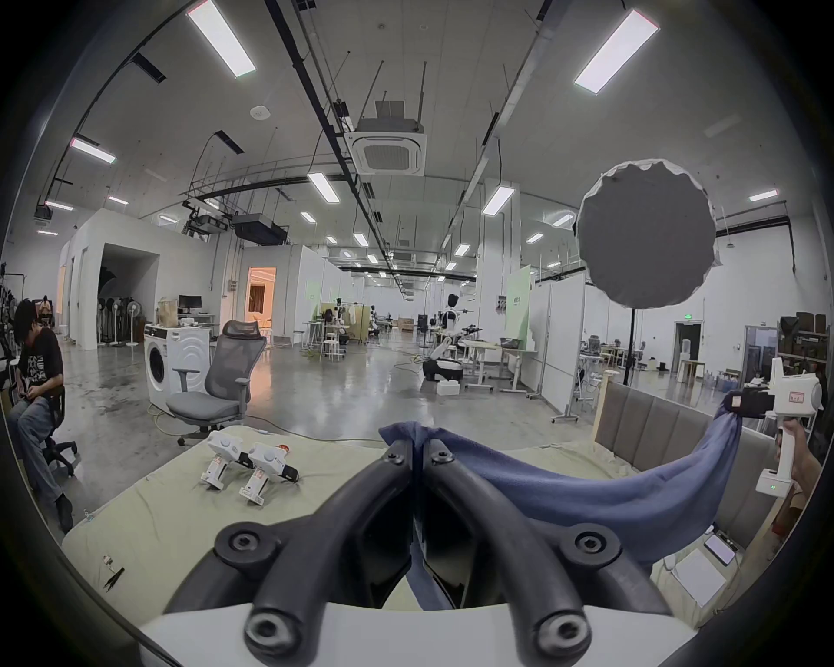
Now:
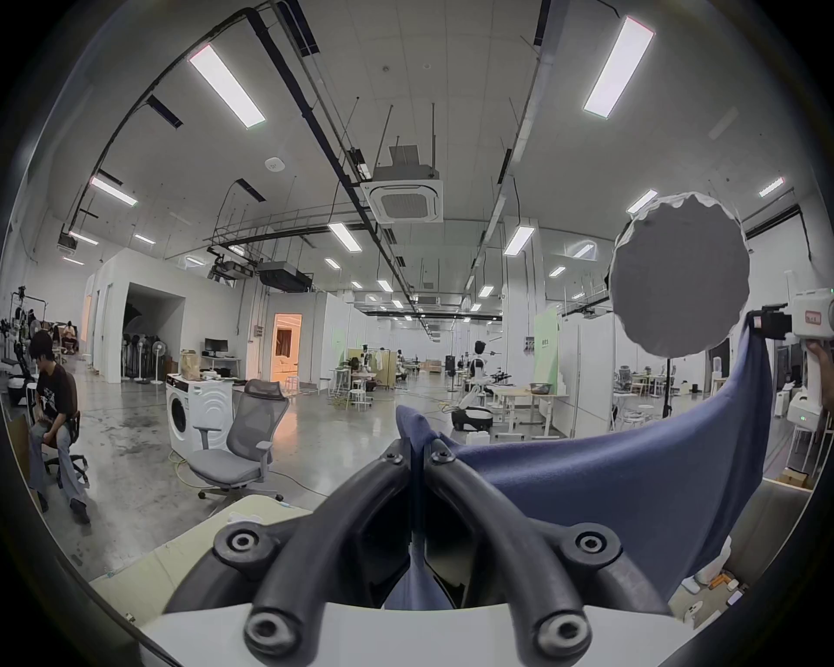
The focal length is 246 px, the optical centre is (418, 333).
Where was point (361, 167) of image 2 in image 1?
[345, 119]
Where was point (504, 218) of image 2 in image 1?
[485, 179]
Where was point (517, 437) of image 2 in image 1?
[486, 389]
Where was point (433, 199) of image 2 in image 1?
[416, 152]
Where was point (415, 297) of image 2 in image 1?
[390, 253]
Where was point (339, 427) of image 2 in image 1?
[312, 375]
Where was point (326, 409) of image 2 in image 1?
[300, 360]
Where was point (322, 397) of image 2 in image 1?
[296, 350]
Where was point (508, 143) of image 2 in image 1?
[497, 106]
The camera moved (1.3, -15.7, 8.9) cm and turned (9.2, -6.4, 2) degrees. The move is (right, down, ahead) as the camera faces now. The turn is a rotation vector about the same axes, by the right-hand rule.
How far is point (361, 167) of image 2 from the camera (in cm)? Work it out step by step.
Match in image 1: (345, 119)
Lens distortion: too large to triangulate
Estimated depth: about 436.7 cm
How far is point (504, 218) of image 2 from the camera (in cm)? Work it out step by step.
Match in image 1: (485, 179)
Lens distortion: too large to triangulate
Estimated depth: about 581.1 cm
